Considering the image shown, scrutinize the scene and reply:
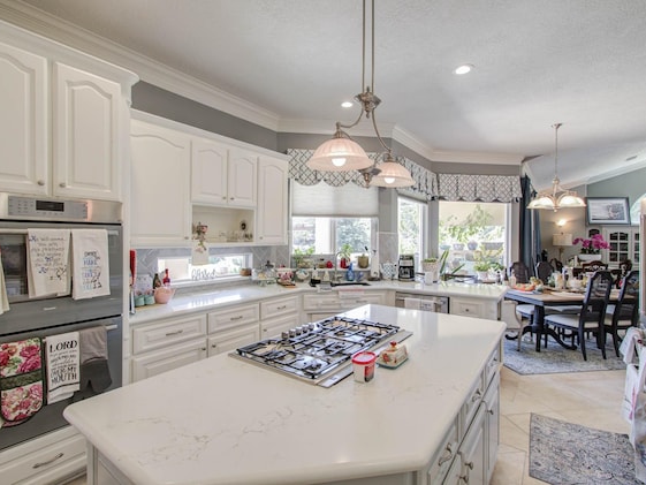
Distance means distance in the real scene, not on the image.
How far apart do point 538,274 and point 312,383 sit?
5.78 meters

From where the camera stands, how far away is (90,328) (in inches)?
74.3

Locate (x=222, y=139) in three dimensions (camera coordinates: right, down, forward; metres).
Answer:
(-0.92, -0.94, 3.13)

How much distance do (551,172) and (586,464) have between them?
6606 millimetres

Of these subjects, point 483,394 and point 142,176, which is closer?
point 483,394

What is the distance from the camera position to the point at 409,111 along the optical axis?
3809 millimetres

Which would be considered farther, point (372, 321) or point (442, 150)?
point (442, 150)

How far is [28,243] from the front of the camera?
166 centimetres

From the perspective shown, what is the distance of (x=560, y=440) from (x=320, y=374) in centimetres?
236

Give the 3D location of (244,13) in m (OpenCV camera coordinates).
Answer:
(-0.49, -1.43, 2.13)

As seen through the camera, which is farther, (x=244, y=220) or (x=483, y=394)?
(x=244, y=220)

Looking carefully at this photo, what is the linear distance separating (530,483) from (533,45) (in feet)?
9.54

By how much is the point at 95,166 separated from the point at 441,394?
2.12 meters

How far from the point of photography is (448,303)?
141 inches

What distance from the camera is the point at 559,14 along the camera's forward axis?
2175mm

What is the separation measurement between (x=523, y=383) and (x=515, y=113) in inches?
114

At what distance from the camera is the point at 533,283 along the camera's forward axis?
4.67m

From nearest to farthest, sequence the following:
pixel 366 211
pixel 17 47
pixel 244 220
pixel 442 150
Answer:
pixel 17 47 → pixel 244 220 → pixel 366 211 → pixel 442 150

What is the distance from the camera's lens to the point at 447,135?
4.71m

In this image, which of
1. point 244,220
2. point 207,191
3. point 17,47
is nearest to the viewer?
point 17,47

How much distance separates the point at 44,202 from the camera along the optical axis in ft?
5.70

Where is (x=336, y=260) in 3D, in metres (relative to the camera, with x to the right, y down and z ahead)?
(0.17, 0.23, 4.30)

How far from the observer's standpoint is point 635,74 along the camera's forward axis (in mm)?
2993
